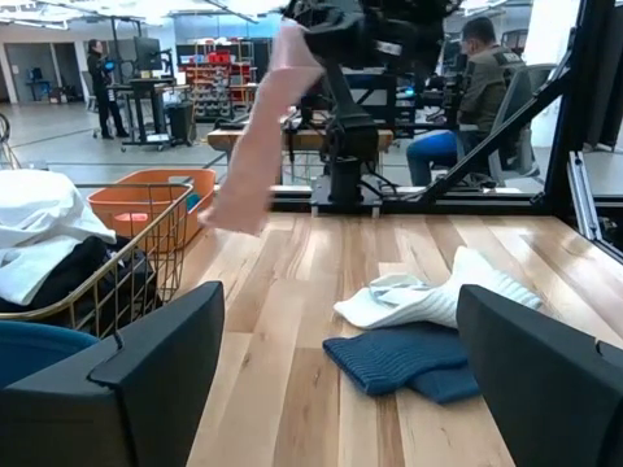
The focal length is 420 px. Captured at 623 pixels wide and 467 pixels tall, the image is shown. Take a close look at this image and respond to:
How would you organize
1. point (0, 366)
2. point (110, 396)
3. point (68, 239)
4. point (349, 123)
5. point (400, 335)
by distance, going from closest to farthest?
point (110, 396) → point (0, 366) → point (68, 239) → point (400, 335) → point (349, 123)

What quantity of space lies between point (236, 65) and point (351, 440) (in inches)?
180.76

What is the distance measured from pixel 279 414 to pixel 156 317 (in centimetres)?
26.9

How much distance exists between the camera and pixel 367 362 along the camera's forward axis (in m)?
0.361

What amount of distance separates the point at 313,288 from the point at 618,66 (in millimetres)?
582

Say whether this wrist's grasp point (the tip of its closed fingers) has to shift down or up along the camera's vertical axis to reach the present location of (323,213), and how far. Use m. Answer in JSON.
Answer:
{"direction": "up", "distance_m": 0.057}

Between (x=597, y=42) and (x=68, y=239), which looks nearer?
(x=68, y=239)

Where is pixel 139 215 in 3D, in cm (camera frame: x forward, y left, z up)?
(57.2, 23.6, 2.4)

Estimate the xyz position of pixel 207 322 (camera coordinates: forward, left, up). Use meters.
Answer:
(0.091, 0.023, -0.019)

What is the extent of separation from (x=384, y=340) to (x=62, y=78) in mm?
5314

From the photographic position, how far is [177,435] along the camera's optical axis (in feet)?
0.255

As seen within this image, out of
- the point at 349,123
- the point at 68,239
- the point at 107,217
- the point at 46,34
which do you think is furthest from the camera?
the point at 46,34

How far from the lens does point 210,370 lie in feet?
0.311

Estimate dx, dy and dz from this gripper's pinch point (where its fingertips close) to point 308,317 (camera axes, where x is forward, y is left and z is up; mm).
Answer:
(339, 12, -69)

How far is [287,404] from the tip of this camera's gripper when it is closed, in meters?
0.252

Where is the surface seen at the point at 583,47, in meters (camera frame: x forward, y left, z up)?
(0.659, -0.424, 0.290)

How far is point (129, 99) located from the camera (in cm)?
449.6

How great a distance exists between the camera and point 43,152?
4109 millimetres

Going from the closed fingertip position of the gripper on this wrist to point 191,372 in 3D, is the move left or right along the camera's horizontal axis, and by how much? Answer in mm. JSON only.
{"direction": "left", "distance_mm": 32}

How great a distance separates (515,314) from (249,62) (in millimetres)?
4710

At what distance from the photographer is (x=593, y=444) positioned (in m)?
0.064

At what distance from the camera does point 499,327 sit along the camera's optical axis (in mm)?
88

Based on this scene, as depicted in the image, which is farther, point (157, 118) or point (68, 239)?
point (157, 118)

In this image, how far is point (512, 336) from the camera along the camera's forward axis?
0.083 m

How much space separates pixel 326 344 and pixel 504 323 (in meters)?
0.317

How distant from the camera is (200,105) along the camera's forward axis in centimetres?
450.8

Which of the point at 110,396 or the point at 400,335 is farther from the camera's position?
the point at 400,335
